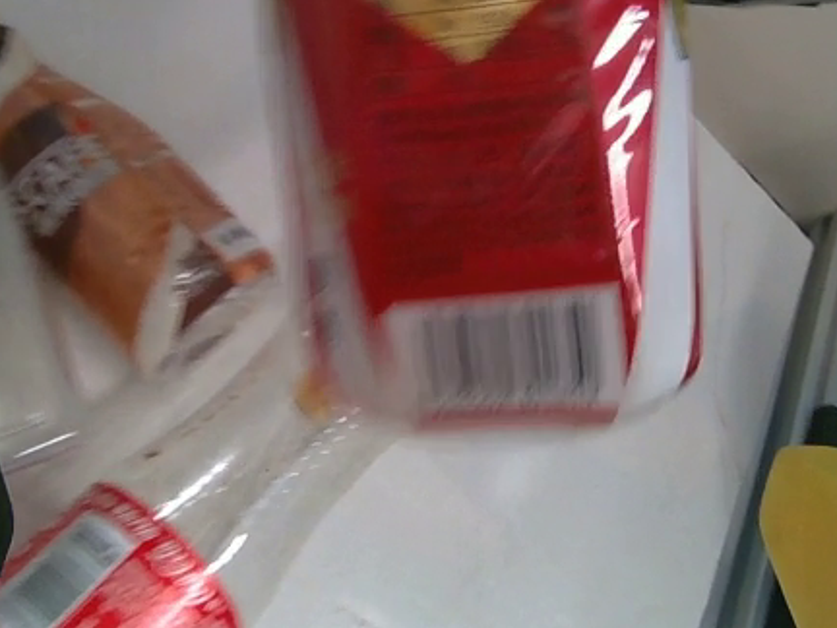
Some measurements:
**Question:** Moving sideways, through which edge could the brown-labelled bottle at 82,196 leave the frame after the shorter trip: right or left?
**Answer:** left

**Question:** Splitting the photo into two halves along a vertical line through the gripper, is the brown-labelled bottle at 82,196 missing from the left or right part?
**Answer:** right

